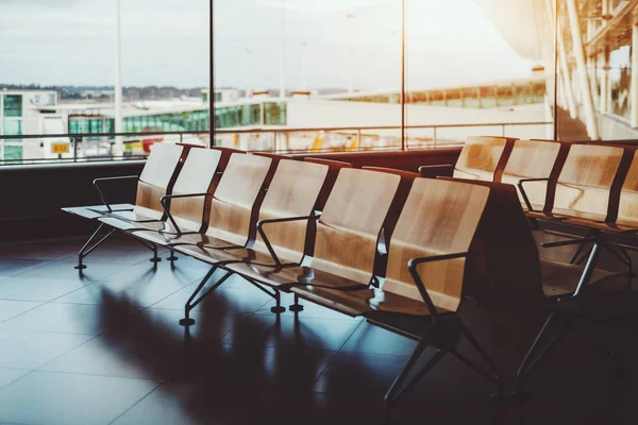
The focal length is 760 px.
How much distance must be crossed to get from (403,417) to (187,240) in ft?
7.05

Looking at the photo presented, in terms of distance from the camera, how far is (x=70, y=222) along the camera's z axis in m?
7.41

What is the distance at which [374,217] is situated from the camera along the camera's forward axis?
366 cm

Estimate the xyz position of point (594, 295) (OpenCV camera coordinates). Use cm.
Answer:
(122, 37, 335)

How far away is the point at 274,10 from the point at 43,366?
7626 mm

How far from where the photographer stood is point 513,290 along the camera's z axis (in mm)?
3334

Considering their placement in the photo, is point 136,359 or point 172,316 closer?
point 136,359

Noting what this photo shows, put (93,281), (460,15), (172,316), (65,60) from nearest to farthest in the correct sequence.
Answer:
(172,316)
(93,281)
(65,60)
(460,15)

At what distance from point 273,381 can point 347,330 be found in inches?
34.6

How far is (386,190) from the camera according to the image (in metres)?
3.65

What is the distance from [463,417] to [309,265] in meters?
1.36

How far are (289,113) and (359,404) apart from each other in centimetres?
819

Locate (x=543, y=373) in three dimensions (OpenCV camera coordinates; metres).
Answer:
(1.04, 0.74, 3.49)

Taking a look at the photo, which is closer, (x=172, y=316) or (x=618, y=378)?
(x=618, y=378)

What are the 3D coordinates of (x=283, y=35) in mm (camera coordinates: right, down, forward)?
(-502, -2494, 10656)

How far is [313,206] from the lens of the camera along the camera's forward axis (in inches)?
162

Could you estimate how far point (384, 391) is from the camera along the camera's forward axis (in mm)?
3289

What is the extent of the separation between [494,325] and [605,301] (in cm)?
108

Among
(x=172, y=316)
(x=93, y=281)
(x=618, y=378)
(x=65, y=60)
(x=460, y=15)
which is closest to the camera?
(x=618, y=378)

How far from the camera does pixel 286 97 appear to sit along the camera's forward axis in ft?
35.2

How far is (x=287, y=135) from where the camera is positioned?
9383 mm

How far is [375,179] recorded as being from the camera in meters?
3.74
